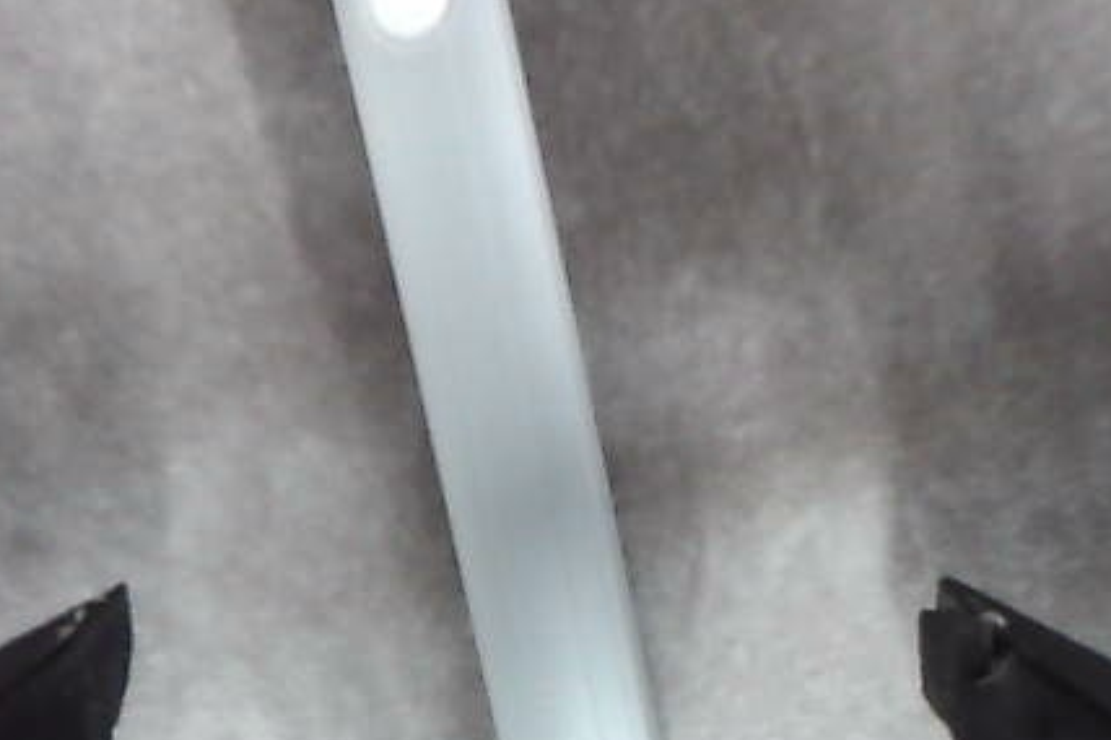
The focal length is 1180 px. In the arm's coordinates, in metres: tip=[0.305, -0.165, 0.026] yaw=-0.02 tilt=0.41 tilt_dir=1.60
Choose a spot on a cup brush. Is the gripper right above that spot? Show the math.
Cup brush: at (494, 411)
Going straight down, the gripper lands at: (533, 620)
Error right in the image ≈ -0.004 m
Error up in the image ≈ 0.024 m
Image right, in the arm's axes = (cos(yaw), sin(yaw)) = (cos(-0.02), sin(-0.02)) = (1.000, -0.020)
Image up, in the arm's axes = (-sin(yaw), cos(yaw)) = (0.020, 1.000)
Move = error right × image right + error up × image up = -0.004 × (1.000, -0.020) + 0.024 × (0.020, 1.000) = (-0.004, 0.024) m
Target = tip + move = (0.305, -0.165) + (-0.004, 0.024) = (0.301, -0.141) m
Distance to move = √((-0.004)² + 0.024²) = 0.024 m
Lined up (within 0.02 m)? 0.024 ≥ 0.02, so no
